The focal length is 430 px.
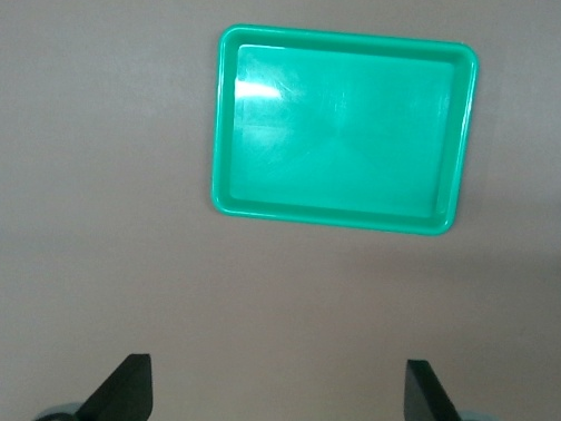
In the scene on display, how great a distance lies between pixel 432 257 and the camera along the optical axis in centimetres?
61.7

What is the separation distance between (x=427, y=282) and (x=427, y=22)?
0.360 meters

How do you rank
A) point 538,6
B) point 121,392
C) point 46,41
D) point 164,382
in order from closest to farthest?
point 121,392 → point 538,6 → point 46,41 → point 164,382

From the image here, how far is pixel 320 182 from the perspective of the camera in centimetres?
61.3

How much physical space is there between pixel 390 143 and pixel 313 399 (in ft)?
1.360

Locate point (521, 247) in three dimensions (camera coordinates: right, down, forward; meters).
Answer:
(0.350, 0.054, 0.602)

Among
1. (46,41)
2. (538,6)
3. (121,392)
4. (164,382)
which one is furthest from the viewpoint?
(164,382)

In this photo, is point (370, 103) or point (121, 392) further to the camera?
point (370, 103)

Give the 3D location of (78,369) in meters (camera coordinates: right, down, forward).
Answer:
(-0.325, 0.256, 0.706)

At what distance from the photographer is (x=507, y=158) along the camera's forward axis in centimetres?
58.2

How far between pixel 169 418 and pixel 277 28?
619mm

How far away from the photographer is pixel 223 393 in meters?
0.689

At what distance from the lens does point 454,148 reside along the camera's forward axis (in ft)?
1.875

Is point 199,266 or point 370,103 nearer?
point 370,103

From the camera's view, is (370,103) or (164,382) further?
(164,382)

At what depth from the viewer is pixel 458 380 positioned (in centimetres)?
64.6

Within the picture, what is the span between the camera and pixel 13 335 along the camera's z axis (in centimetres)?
70.5

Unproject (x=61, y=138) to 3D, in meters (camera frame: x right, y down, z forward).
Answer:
(-0.314, -0.103, 0.639)

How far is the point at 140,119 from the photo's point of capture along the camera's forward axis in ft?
2.044

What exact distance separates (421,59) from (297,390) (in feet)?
1.717

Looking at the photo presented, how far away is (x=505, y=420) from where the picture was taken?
650 millimetres

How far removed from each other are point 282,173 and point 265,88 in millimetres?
118

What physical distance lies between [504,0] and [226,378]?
67.2 cm
